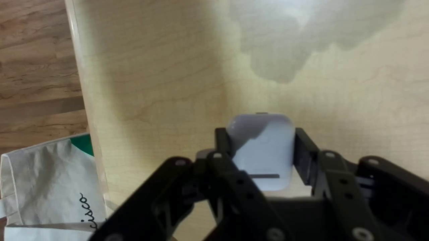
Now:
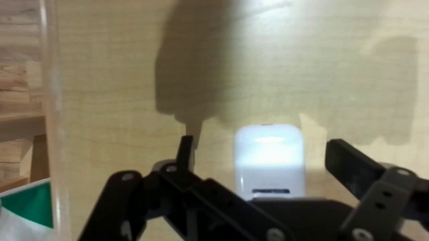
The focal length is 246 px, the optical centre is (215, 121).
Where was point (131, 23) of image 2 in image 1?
[109, 10]
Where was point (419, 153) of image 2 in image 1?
[271, 56]
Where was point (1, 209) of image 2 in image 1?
[71, 144]
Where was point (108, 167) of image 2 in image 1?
[111, 96]
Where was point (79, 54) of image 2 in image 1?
[88, 33]
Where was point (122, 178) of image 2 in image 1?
on the gripper
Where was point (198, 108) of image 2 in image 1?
[149, 52]
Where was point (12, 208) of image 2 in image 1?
[77, 145]
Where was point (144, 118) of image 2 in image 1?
[124, 64]
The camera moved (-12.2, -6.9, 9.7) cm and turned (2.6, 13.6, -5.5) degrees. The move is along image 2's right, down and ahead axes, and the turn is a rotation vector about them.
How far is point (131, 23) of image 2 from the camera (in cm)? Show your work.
In image 1: (109, 10)
Lens distortion: small
Without the rotation = (109, 10) rotated by (-2.6, -13.6, 5.5) degrees = (47, -5)
Parallax in x = 47 - 131 = -84 px
Pixels from centre = 47 - 215 = -168 px
Depth = (focal length * move right - pixels from centre * move ahead) / parallax = (246 * (-12.2) - (-168) * 9.7) / (-84) = (-3001.2 - (-1629.6)) / (-84) = -1371.6 / (-84) = 16.3 cm
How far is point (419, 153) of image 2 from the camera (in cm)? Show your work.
In image 1: (271, 56)
Lens distortion: small
Without the rotation = (271, 56) rotated by (-2.6, -13.6, 5.5) degrees = (217, 72)
Parallax in x = 217 - 419 = -202 px
Pixels from centre = 217 - 215 = 2 px
Depth = (focal length * move right - pixels from centre * move ahead) / parallax = (246 * (-12.2) - 2 * 9.7) / (-202) = (-3001.2 - 19.4) / (-202) = -3020.6 / (-202) = 15.0 cm
